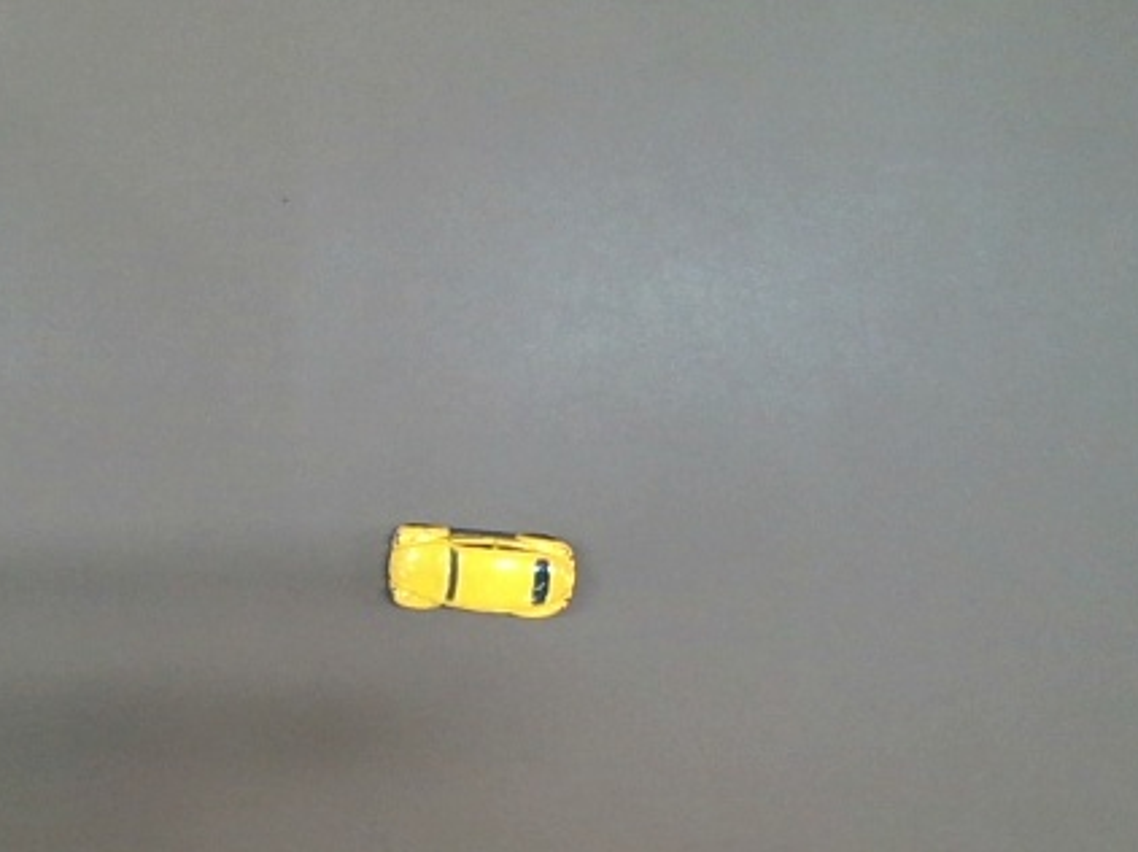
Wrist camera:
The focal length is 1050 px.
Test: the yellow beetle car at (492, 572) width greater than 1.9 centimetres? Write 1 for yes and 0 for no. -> 1
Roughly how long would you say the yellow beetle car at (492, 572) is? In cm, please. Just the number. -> 10.4
